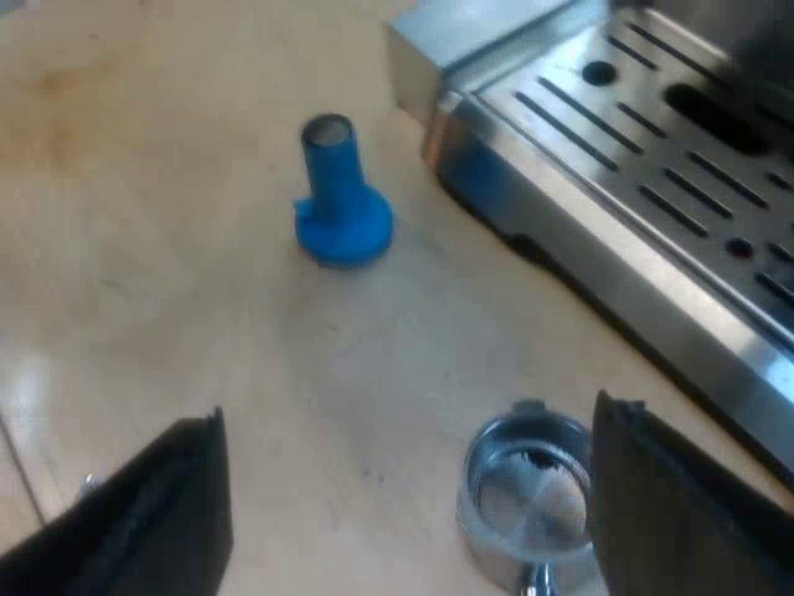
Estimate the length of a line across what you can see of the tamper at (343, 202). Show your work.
Physical size: about 7.7 cm
Endpoints: (343, 116), (343, 267)
Apparent size = 267 - 116 = 151 px
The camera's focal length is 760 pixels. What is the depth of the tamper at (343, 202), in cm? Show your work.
Depth = focal length * physical size / apparent size = 760 * 7.7 / 151 = 38.8 cm
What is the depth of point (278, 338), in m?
0.375
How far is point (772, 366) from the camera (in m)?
0.288
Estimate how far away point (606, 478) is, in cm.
11.3
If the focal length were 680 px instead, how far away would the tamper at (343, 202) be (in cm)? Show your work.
Depth = focal length * physical size / apparent size = 680 * 7.7 / 151 = 34.7 cm
